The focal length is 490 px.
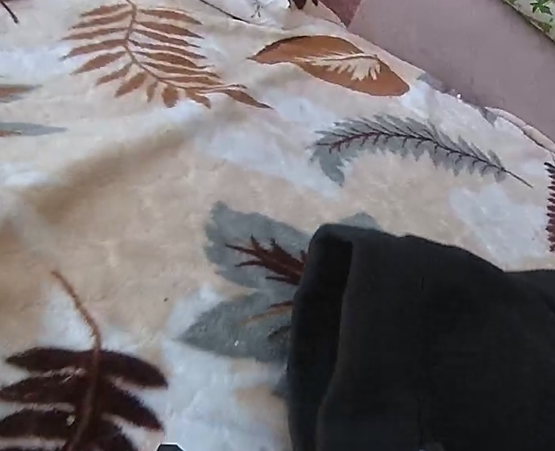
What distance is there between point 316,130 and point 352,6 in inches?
10.18

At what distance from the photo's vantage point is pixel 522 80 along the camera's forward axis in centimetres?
52.9

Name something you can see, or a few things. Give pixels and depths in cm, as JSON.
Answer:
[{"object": "black pants", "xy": [463, 397], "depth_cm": 17.3}]

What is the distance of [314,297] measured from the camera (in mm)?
191

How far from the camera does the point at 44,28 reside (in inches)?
11.95

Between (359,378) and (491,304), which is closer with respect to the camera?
(359,378)

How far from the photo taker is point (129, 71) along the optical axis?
30.0 centimetres

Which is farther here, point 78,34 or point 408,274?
point 78,34

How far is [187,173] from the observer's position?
0.839ft

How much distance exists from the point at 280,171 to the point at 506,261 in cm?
17.9

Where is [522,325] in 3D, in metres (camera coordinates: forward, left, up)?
(0.205, -0.115, -0.043)

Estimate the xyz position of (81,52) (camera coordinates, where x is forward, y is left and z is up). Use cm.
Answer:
(29.7, 13.0, 12.1)

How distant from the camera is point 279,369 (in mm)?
195

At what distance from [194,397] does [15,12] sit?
315 millimetres

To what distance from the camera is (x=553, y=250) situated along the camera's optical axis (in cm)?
37.5

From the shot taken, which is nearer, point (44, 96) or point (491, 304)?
point (491, 304)

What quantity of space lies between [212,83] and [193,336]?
0.643ft

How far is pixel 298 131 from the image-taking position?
32.9 cm
